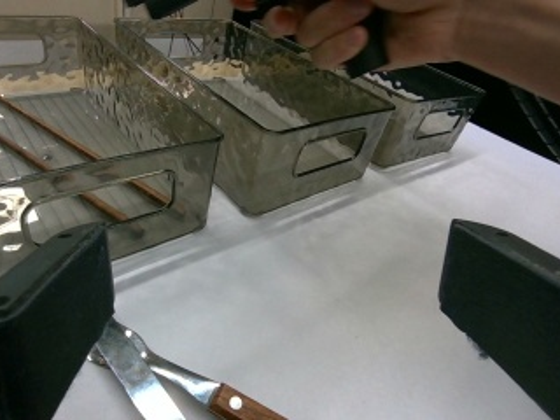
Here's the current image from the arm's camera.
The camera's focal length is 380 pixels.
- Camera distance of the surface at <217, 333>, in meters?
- It's roughly 0.213m from the lens.
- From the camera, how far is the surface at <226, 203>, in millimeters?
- Approximately 306mm.
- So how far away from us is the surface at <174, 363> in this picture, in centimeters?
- The surface at <174, 363> sits about 19.2cm away.
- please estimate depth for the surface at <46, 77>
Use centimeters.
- The camera is 37.2cm from the surface at <46, 77>.
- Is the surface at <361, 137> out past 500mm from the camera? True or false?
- false
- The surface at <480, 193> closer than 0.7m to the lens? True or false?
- true
